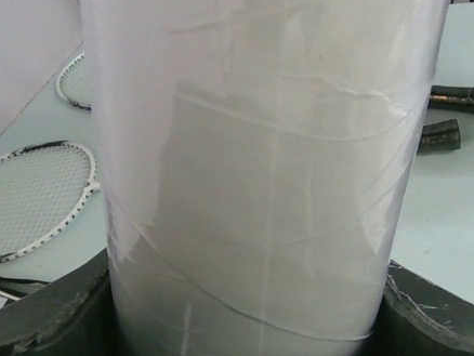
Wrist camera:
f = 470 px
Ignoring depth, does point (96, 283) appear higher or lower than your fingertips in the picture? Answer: lower
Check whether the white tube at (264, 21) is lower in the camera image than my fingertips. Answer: no
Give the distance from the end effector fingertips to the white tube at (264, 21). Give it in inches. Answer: 4 in
